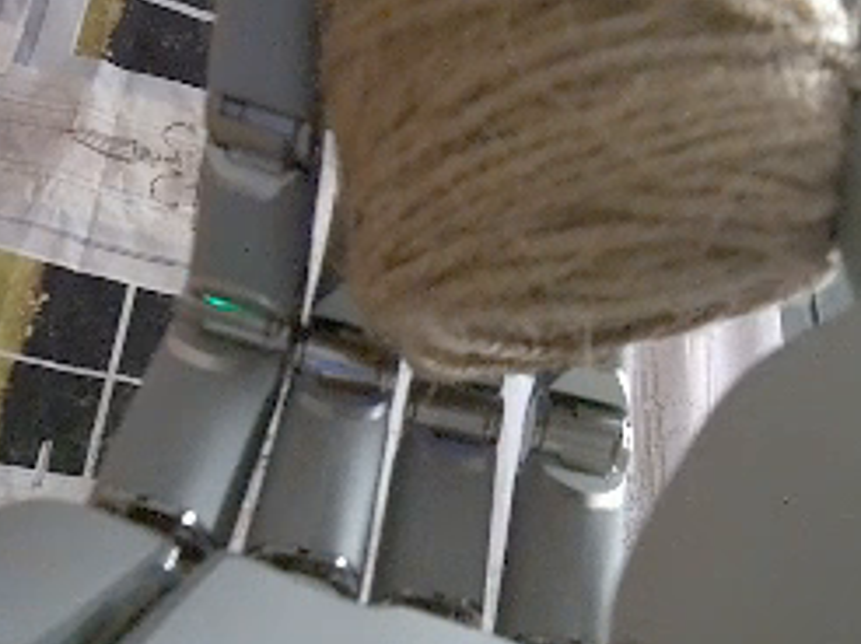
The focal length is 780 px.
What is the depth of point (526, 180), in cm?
7.7
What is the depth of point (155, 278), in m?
0.613
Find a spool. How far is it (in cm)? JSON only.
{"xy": [586, 26], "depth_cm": 7.6}
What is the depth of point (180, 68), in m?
0.690
